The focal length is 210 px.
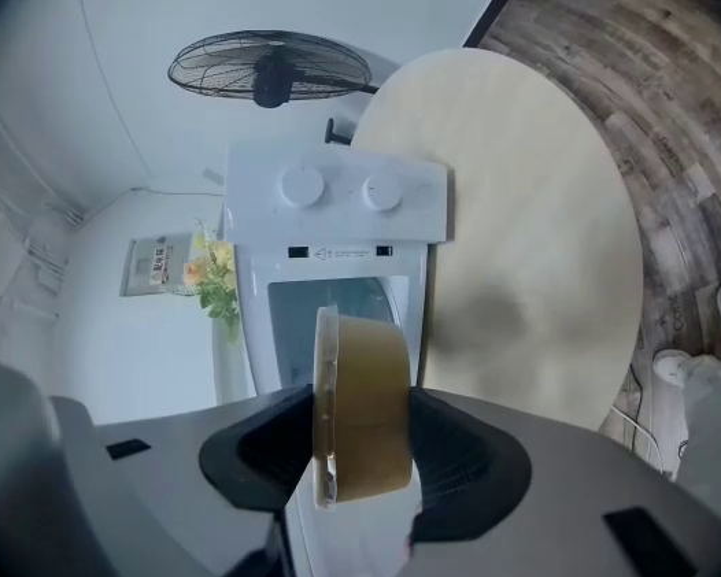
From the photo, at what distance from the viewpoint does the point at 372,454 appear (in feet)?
0.280

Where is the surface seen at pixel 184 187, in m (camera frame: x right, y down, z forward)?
(-1.400, -0.800, 1.252)

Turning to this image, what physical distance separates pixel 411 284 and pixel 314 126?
4.699 ft

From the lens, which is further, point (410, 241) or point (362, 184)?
point (410, 241)

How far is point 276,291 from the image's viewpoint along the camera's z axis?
0.235m

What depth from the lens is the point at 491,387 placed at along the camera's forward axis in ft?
0.673

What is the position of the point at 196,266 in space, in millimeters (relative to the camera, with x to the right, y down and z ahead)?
(-230, -30, 246)

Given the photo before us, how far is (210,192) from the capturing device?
1.344 m

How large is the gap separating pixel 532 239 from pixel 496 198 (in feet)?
0.202

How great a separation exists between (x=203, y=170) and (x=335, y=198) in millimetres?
1785

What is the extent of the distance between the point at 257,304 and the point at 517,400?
0.982 feet

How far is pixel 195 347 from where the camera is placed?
3.357 ft

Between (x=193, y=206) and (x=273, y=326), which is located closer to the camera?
(x=273, y=326)

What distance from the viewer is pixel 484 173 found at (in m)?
0.195

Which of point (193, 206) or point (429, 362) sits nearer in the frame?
point (429, 362)

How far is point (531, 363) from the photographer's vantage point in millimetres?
160

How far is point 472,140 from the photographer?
7.89 inches

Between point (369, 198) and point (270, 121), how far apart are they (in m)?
1.425

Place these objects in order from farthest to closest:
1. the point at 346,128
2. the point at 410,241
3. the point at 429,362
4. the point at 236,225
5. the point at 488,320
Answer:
the point at 346,128, the point at 429,362, the point at 410,241, the point at 488,320, the point at 236,225

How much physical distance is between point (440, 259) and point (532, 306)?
14.6cm

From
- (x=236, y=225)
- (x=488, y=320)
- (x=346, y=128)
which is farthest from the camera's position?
(x=346, y=128)

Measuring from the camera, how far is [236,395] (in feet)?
3.620

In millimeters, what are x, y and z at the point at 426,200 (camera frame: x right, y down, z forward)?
(78, -103, 226)
